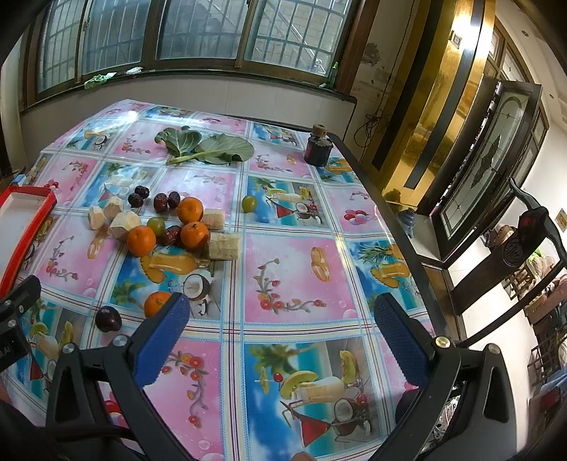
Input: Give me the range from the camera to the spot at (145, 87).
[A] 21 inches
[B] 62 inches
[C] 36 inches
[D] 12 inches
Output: C
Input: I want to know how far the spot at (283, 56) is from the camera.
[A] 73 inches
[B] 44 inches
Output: B
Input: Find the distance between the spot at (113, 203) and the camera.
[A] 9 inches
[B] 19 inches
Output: A
